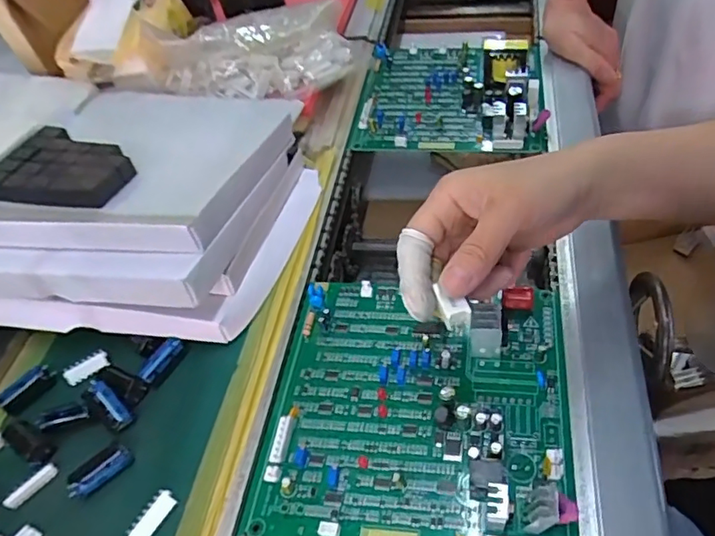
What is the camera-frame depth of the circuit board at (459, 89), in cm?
53.4
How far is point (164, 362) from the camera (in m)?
0.349
